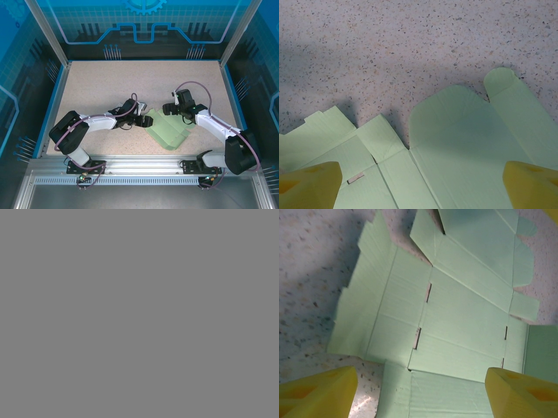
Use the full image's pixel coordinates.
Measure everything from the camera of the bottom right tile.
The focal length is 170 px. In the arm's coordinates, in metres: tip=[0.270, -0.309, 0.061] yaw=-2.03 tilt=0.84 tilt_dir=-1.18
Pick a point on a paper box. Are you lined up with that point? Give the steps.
Paper box: at (453, 331)
Where the gripper would land if it went straight down: (384, 363)
Error right in the image ≈ 0.077 m
Error up in the image ≈ 0.026 m
Image right, in the arm's axes = (cos(yaw), sin(yaw)) = (cos(-2.03), sin(-2.03)) = (-0.443, -0.896)
Image up, in the arm's axes = (-sin(yaw), cos(yaw)) = (0.896, -0.443)
Move = error right × image right + error up × image up = 0.077 × (-0.443, -0.896) + 0.026 × (0.896, -0.443) = (-0.011, -0.081) m
New position = tip + move = (0.270, -0.309) + (-0.011, -0.081) = (0.259, -0.390) m
Length of the move = √((-0.011)² + (-0.081)²) = 0.082 m
Lined up (within 0.02 m)? 0.082 ≥ 0.02, so no
